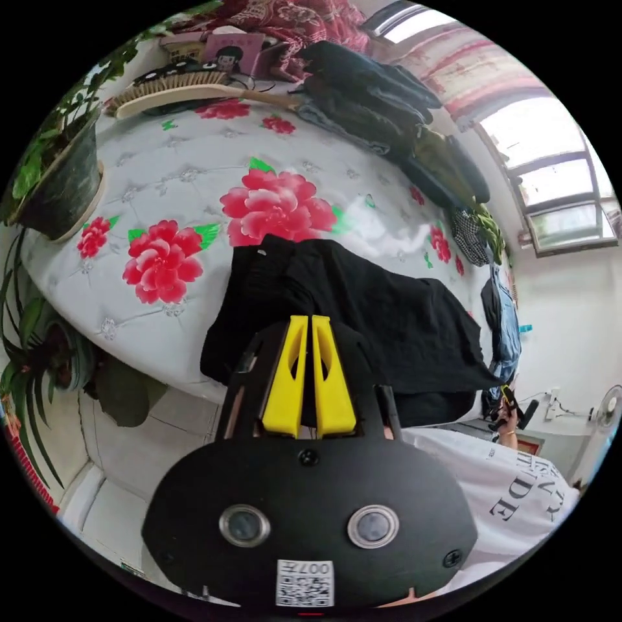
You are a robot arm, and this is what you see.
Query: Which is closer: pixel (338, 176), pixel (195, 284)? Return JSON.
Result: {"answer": "pixel (195, 284)"}
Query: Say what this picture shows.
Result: A fisheye view shows a gripper with yellow jaws in front of a black garment on a table with a floral cover.
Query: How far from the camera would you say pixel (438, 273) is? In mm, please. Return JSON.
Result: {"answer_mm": 532}
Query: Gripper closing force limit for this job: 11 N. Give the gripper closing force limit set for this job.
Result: 11 N
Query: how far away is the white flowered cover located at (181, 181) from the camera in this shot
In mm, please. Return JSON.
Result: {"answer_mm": 234}
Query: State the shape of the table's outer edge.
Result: Rounded, like an oval or circle
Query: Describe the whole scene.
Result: A table with a white cover printed with red flowers holds a black garment, a long-handled brush, a pile of dark clothes and a potted plant. A black gripper with yellow jaws is in the foreground, and a person in white clothing with dark lettering is partly visible at the lower right. Windows and a pale wall are on the right, with more greenery on the left.
